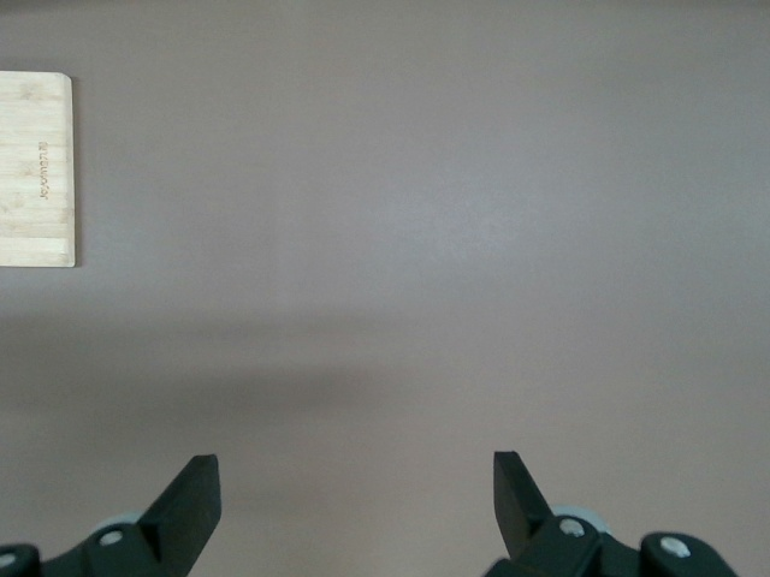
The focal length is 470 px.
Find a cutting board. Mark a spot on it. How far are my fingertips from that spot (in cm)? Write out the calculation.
Where the fingertips would meet: pixel (357, 459), depth ≈ 16.4 cm
Cutting board: pixel (36, 170), depth ≈ 57.3 cm
Ahead = object depth − fingertip depth = 57.3 − 16.4 = 40.9 cm
Right of the fingertips ≈ -42.6 cm
Down from the fingertips ≈ -21.0 cm
Distance = √(ahead² + right² + down²) = √(40.9² + (-42.6)² + (-21.0)²) = 62.7 cm
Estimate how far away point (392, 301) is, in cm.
59.8
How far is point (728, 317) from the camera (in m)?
0.600
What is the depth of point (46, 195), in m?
0.576
